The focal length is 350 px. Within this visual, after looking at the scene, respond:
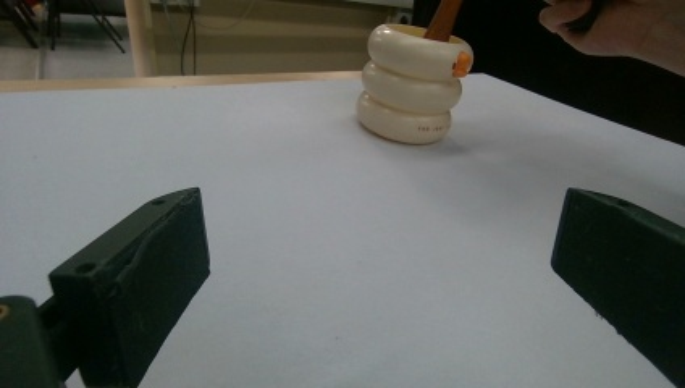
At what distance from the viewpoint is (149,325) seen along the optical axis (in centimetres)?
6.7

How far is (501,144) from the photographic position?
405 mm

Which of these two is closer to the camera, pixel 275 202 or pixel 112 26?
pixel 275 202

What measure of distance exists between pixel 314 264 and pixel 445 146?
23.4cm

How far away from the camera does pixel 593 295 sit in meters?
0.084

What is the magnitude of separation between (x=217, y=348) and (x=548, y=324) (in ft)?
0.567

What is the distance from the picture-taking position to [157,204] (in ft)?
0.259

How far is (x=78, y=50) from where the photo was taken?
257.2cm

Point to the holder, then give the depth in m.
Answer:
(416, 84), 0.323 m

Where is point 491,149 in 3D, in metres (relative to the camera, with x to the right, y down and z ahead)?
(0.165, -0.050, 0.388)

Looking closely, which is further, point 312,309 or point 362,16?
point 362,16

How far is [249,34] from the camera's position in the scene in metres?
1.508

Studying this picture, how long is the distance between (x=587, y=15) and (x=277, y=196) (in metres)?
0.302

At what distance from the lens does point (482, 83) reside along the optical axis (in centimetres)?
62.7

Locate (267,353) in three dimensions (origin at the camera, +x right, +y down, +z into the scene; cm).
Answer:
(-3.3, 7.0, 15.4)

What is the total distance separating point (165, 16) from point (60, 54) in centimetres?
178.9

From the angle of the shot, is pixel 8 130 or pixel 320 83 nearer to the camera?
pixel 8 130

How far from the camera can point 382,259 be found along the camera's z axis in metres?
0.215
